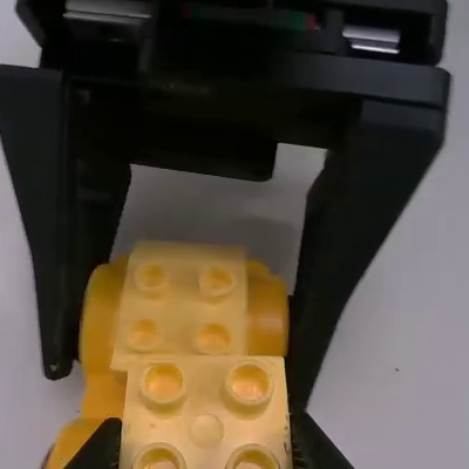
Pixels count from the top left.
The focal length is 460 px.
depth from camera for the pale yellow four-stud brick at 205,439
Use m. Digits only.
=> 0.09
